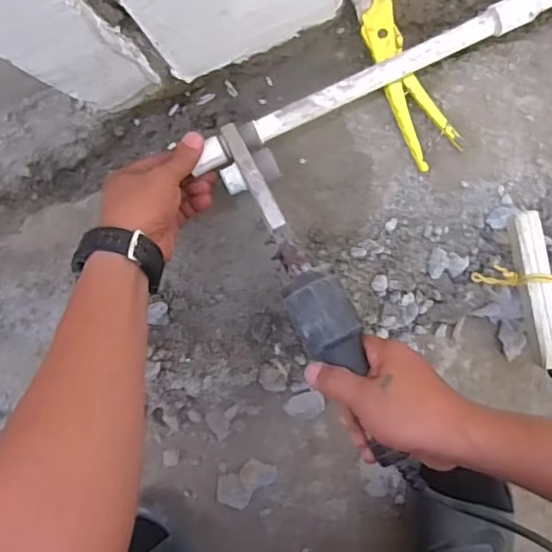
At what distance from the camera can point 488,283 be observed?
54.6 centimetres

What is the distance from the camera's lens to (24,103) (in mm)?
571

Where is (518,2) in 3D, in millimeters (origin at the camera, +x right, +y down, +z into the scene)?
(230, -259, 505)

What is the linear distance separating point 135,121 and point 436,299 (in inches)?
14.44

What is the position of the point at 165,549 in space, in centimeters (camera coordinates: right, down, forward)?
(-10.6, 26.7, 58.3)

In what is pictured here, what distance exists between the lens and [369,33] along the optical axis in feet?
1.729

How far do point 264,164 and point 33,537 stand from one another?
12.82 inches

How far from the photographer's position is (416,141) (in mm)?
539

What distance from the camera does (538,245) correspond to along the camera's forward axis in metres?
0.493

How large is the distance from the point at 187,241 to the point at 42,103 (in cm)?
19.7

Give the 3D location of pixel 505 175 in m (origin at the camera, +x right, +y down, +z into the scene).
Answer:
(0.234, -0.103, 0.552)

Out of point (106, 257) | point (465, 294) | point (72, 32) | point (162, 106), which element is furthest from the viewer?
point (162, 106)

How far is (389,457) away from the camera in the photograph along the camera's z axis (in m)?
0.437

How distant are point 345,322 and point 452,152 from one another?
0.234m

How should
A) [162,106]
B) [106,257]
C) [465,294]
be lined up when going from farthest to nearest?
[162,106], [465,294], [106,257]

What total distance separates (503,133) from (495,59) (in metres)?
0.075

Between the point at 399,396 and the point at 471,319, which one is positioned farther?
the point at 471,319

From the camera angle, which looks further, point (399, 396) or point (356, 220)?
point (356, 220)

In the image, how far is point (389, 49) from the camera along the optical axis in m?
0.530

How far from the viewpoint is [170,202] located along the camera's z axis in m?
0.468

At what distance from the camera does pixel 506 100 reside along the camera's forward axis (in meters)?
0.546

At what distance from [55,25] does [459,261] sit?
1.286ft

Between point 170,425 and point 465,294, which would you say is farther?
point 170,425
